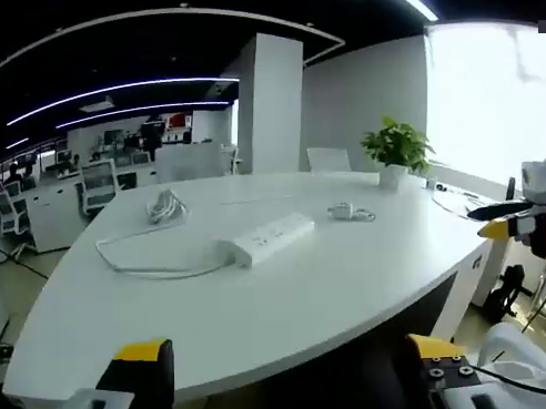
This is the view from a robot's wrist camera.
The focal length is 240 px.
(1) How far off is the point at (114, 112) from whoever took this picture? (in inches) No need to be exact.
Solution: ~173 in.
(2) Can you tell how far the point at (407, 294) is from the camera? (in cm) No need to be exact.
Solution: ~27 cm.
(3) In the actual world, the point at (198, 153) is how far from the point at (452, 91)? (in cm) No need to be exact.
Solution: ~253 cm.
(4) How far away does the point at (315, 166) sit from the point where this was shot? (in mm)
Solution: ~1710 mm.
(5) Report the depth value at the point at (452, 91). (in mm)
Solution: ~1725 mm.
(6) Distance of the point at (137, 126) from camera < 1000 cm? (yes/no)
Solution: Yes.
